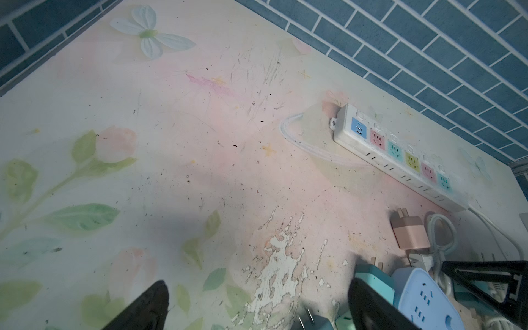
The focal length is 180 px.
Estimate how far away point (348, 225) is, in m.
0.28
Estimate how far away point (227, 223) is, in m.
0.22
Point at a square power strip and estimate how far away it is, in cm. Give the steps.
Position in the image: (360, 134)
Endpoints: (334, 117), (467, 205)
Span in the image = sqrt((467 - 334)**2 + (205 - 117)**2) = 159 px
True span ~ 30.1 cm
Depth = focal length * true span / span in the image = 180 * 30.1 / 159 = 34.1 cm
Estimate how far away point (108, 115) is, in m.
0.22
